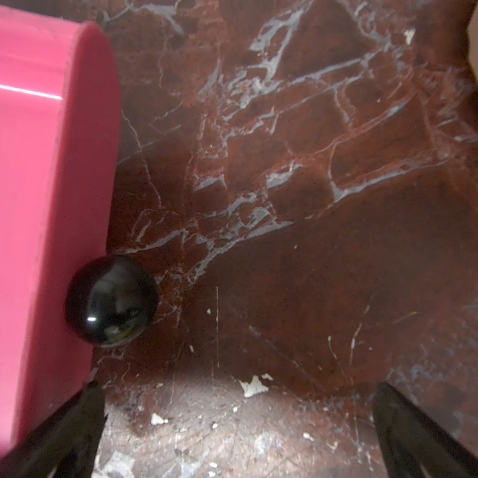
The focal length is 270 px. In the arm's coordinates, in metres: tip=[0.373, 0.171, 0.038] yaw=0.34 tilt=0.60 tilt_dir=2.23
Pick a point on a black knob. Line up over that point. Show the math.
Black knob: at (112, 297)
Going straight down, the gripper lands at: (250, 366)
Error right in the image: about -0.036 m
Error up in the image: about 0.032 m
Image right, in the arm's axes = (cos(yaw), sin(yaw)) = (cos(0.34), sin(0.34)) = (0.943, 0.333)
Image up, in the arm's axes = (-sin(yaw), cos(yaw)) = (-0.333, 0.943)
Move = error right * image right + error up * image up = -0.036 * (0.943, 0.333) + 0.032 * (-0.333, 0.943) = (-0.045, 0.018) m
New position = tip + move = (0.373, 0.171) + (-0.045, 0.018) = (0.328, 0.189) m
Distance to move = sqrt((-0.045)^2 + 0.018^2) = 0.048 m
Lined up before moving (within 0.02 m)? 0.048 >= 0.02, so no
